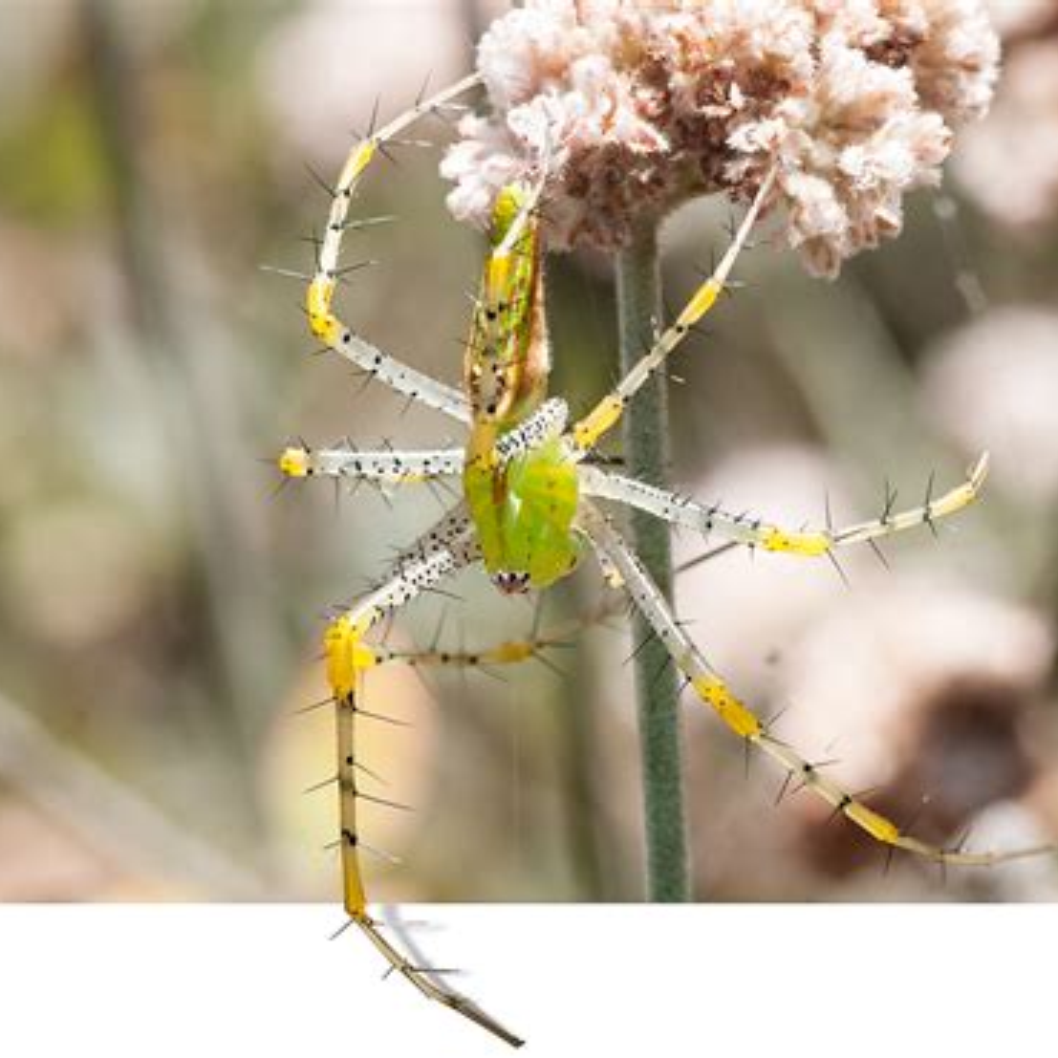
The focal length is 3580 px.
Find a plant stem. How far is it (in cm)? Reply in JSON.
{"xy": [658, 563], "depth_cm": 17.0}
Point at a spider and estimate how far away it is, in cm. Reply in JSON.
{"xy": [537, 506], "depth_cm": 16.6}
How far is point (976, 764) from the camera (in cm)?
22.0
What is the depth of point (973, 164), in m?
0.22
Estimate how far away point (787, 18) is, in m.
0.16
